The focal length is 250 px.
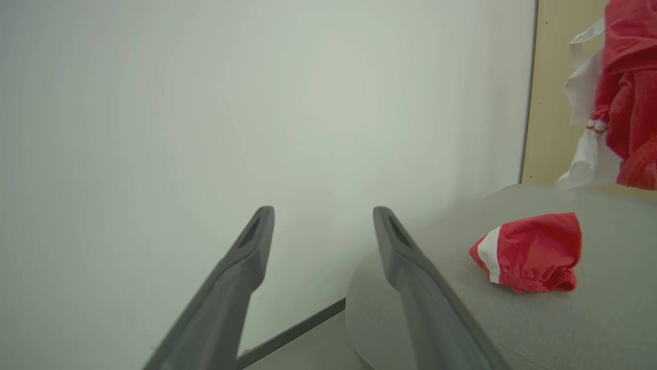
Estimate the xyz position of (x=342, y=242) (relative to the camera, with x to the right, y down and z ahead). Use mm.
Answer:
(49, 175, 944)

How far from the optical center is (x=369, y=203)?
989mm

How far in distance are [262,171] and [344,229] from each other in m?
0.385

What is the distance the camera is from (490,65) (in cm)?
131.7

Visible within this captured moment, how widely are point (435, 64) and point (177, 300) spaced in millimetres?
1262

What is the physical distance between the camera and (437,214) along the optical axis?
129.4 cm

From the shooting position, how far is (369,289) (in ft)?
1.978

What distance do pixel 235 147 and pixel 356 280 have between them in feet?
1.557

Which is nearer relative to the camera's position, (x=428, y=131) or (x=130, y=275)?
(x=130, y=275)

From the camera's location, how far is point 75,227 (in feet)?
1.651

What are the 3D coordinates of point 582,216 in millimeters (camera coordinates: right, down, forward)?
(739, 58, 696)

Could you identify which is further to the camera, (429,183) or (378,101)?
(429,183)

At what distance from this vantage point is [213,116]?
2.040 ft

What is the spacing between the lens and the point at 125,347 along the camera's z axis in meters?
0.586

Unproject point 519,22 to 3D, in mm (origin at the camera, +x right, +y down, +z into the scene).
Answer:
(1133, -1039, 1421)

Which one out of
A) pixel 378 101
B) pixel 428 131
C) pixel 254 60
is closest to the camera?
pixel 254 60

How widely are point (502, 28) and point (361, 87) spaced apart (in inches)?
43.71

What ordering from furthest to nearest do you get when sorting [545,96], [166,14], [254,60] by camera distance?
[545,96] > [254,60] > [166,14]

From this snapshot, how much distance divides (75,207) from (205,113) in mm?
340

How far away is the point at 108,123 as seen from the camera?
19.99 inches

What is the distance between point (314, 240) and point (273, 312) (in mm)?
270

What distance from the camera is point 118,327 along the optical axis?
57.2 cm

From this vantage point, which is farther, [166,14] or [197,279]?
[197,279]
